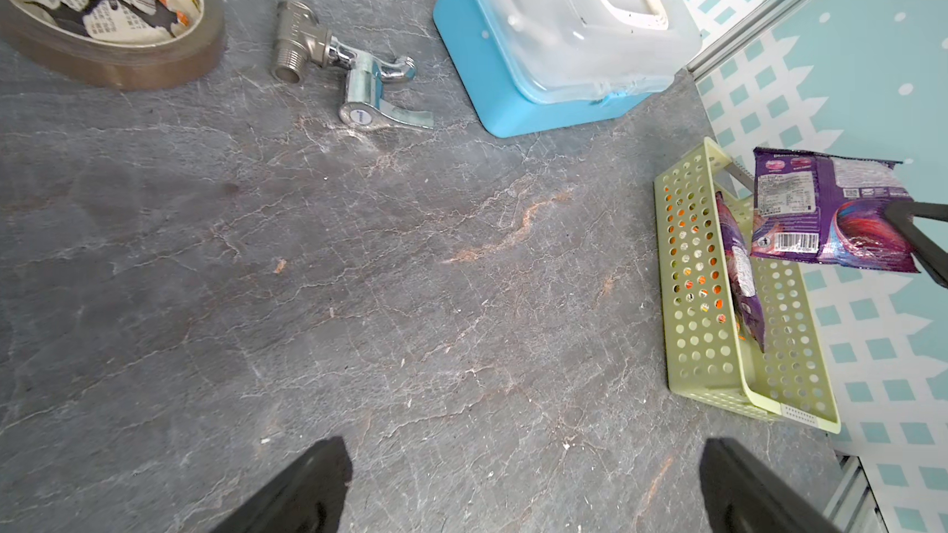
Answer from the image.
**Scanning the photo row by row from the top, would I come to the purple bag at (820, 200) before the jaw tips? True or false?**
True.

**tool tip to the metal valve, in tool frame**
Left by 0.146 metres, then up by 0.093 metres, then forward by 0.230 metres.

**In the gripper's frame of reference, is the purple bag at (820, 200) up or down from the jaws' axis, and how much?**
Down by 0.038 metres.

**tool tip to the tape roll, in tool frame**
Left by 0.194 metres, then up by 0.084 metres, then forward by 0.171 metres.

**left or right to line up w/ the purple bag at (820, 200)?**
Right.

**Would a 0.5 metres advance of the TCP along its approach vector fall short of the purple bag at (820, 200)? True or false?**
False.

